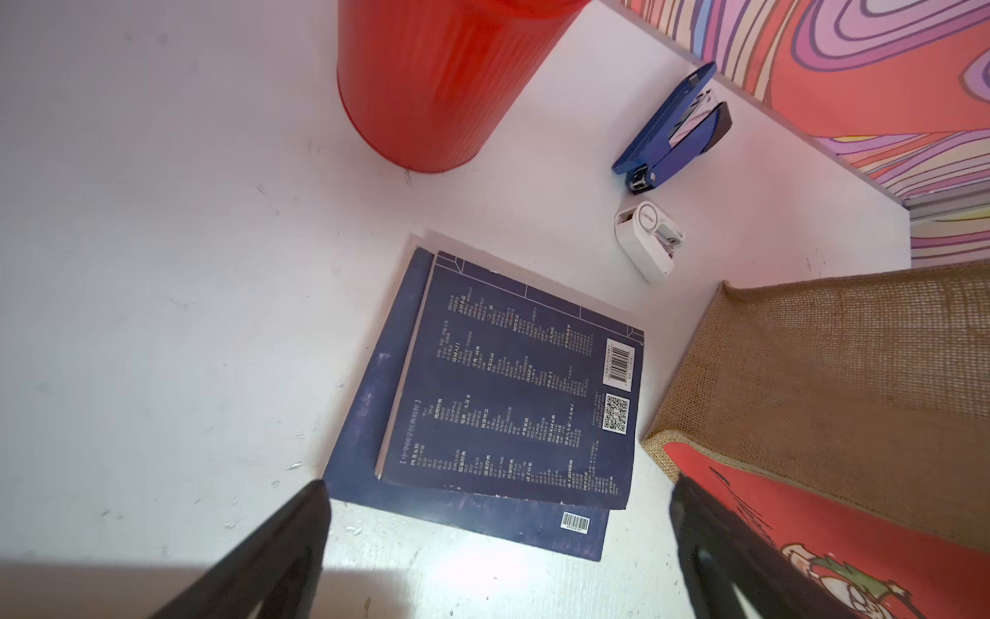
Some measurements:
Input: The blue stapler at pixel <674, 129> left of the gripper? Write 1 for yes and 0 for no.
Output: 0
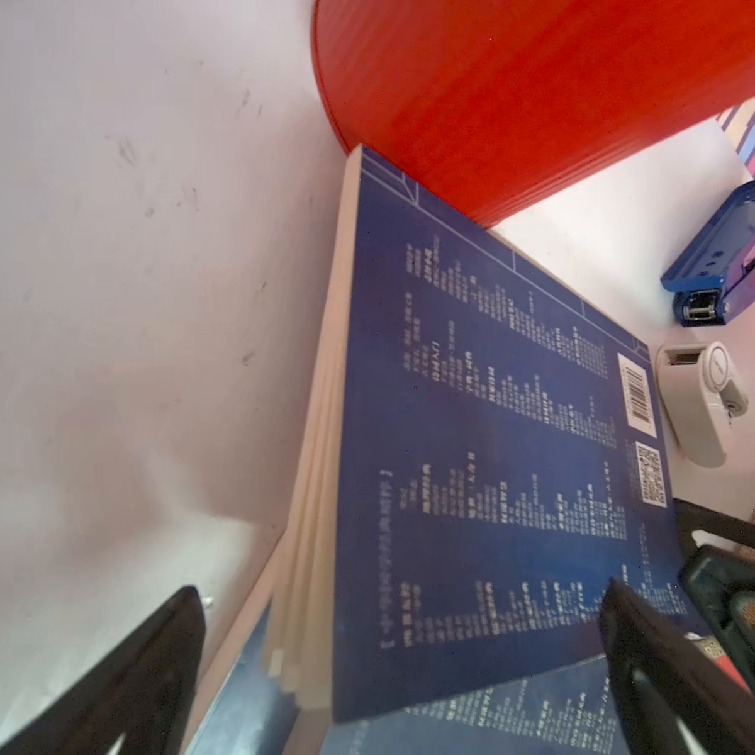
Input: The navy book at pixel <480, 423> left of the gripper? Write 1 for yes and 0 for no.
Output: 0
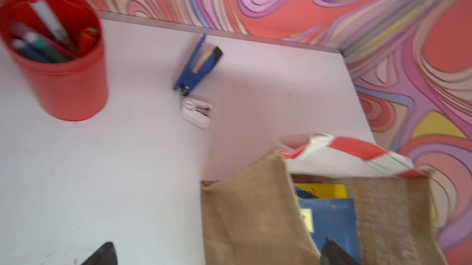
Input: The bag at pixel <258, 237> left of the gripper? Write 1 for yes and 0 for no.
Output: 0
